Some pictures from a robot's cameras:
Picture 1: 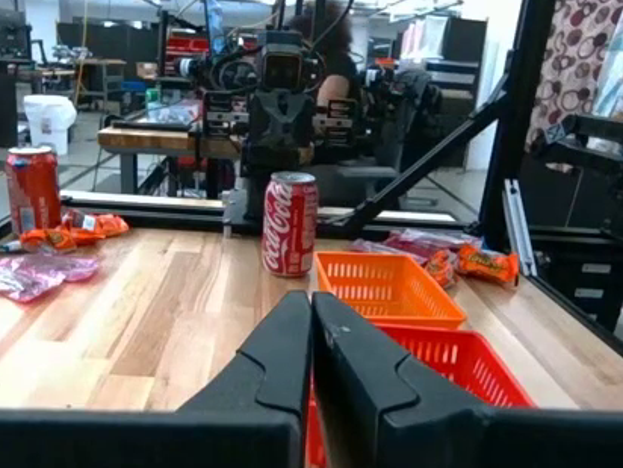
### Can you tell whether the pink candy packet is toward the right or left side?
left

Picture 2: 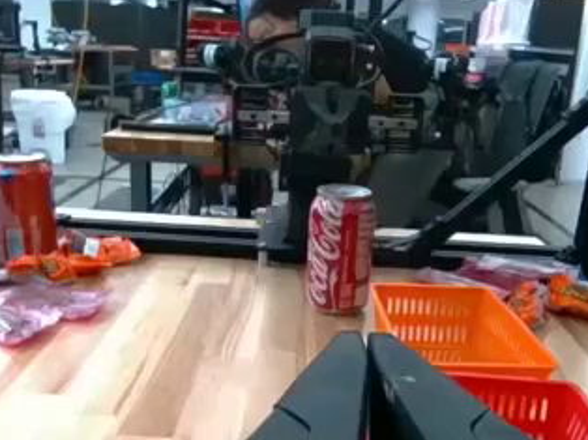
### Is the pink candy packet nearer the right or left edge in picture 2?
left

